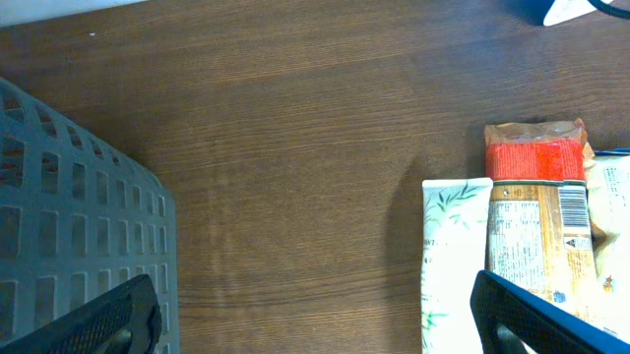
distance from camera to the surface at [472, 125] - 36.3 centimetres.
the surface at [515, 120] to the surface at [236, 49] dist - 35.0 centimetres.
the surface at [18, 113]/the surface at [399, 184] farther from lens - The surface at [399, 184].
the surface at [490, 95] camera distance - 36.8 centimetres.
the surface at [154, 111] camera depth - 41.1 centimetres.
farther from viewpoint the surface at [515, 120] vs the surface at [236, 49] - The surface at [236, 49].
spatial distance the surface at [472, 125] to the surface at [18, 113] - 39.7 centimetres.
